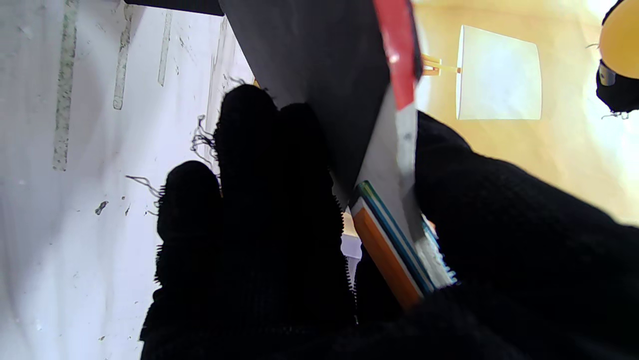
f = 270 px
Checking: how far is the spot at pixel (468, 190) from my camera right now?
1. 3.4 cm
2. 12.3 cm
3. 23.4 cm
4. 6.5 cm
4
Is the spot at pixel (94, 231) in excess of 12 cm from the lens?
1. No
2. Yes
2
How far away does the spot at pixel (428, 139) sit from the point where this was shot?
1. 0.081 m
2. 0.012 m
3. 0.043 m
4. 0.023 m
1
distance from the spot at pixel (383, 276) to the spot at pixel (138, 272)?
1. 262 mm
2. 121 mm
1
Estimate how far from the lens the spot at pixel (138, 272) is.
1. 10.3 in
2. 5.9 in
1
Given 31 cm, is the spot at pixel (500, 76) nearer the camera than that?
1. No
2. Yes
1
